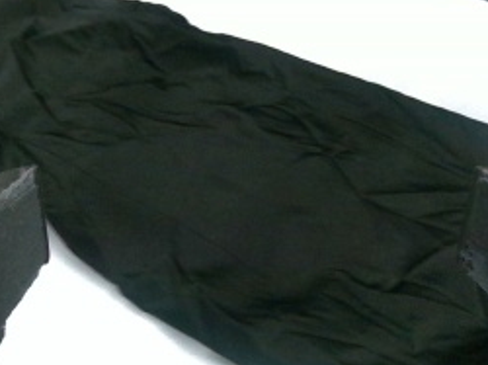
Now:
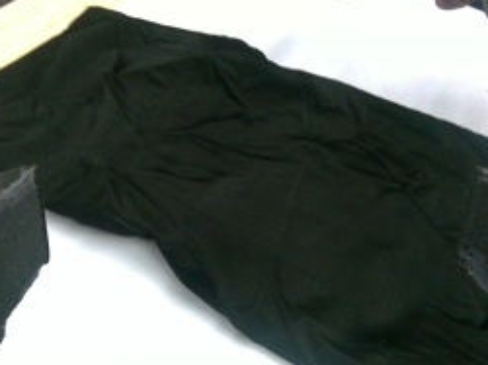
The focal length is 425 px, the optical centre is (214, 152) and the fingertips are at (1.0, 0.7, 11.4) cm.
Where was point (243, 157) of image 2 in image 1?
[152, 121]
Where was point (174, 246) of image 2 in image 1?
[60, 210]
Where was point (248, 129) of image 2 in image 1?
[162, 94]
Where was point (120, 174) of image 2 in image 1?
[8, 137]
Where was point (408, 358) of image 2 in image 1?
[306, 323]
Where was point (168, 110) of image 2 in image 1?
[78, 75]
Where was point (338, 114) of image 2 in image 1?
[262, 78]
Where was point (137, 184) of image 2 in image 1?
[26, 147]
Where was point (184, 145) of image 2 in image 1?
[88, 109]
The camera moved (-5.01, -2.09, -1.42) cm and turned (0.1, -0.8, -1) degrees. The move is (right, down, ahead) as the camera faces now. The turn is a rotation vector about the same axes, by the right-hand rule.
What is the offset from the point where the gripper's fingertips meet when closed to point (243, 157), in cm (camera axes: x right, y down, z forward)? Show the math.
Match in image 1: (152, 121)
Lens distortion: small
Without the rotation = (152, 121) rotated by (-0.1, 0.8, 1) degrees = (159, 121)
Disparity in x = 159 - 243 = -84 px
Pixels from centre = 159 - 214 = -55 px
Depth = (focal length * move right - pixels from centre * move ahead) / disparity = (425 * (-5.01) - (-55) * (-1.42)) / (-84) = (-2129.25 - 78.1) / (-84) = -2207.35 / (-84) = 26.3 cm
Right of the camera = (x - centre x) * depth / focal length = (243 - 214) * 26.3 / 425 = 1.8 cm
Down from the camera = (y - centre y) * depth / focal length = (157 - 152) * 26.3 / 425 = 0.3 cm
Offset = (right, down, depth) - fingertips = (1.8, 0.3, 26.3) - (1.0, 0.7, 11.4) = (0.8, -0.4, 14.9) cm
Between the fingers? no
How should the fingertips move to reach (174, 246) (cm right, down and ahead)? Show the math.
Match in image 1: (60, 210)
Lens distortion: small
Without the rotation = (60, 210) rotated by (-0.1, 0.8, 1) degrees = (66, 208)
Disparity in x = 66 - 174 = -108 px
Pixels from centre = 66 - 214 = -148 px
Depth = (focal length * move right - pixels from centre * move ahead) / disparity = (425 * (-5.01) - (-148) * (-1.42)) / (-108) = (-2129.25 - 210.16) / (-108) = -2339.41 / (-108) = 21.7 cm
Right of the camera = (x - centre x) * depth / focal length = (174 - 214) * 21.7 / 425 = -2.0 cm
Down from the camera = (y - centre y) * depth / focal length = (246 - 152) * 21.7 / 425 = 4.8 cm
Offset = (right, down, depth) - fingertips = (-2.0, 4.8, 21.7) - (1.0, 0.7, 11.4) = (-3.0, 4.1, 10.3) cm
Between the fingers? no
